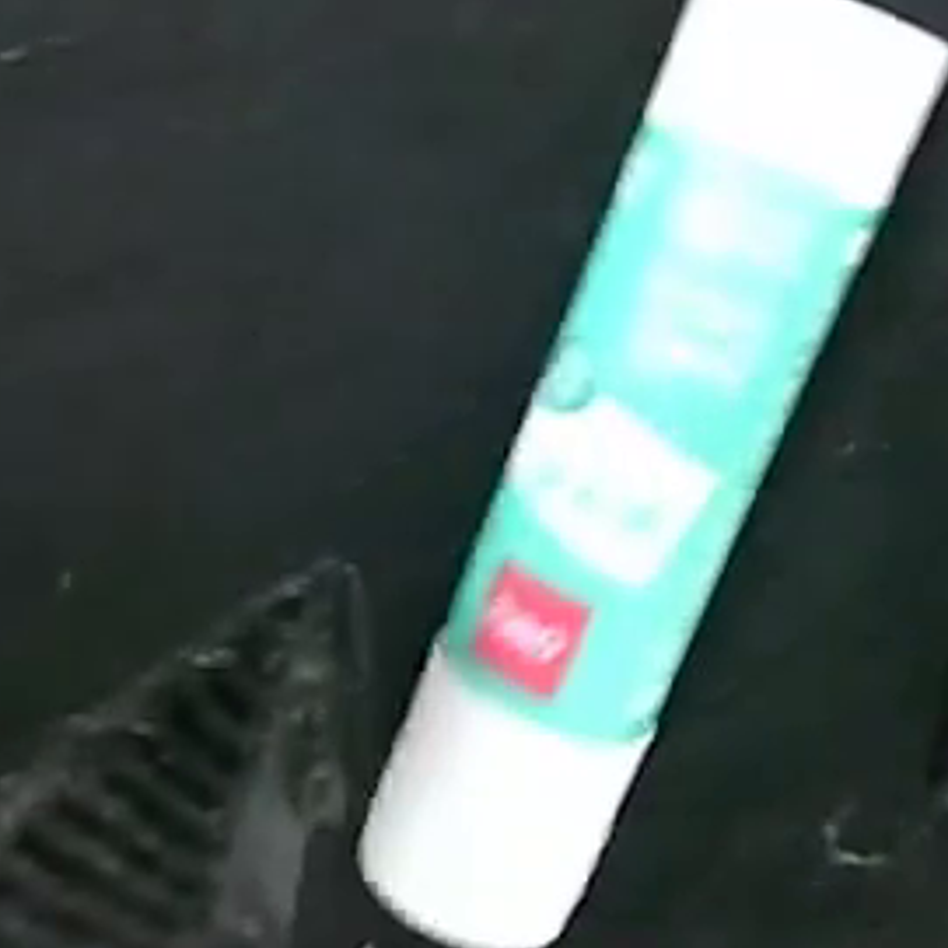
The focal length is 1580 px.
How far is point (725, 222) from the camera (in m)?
0.123
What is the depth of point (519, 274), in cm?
14.2
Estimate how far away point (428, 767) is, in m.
0.140
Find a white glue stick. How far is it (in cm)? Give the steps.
Location: (645, 453)
Endpoints: (529, 415), (746, 513)
Size in the image = sqrt((746 - 529)^2 + (513 - 415)^2) = 238 px
Actual size ≈ 2.0 cm
Depth = focal length * actual size / size in the image = 1580 * 2.0 / 238 = 13.3 cm
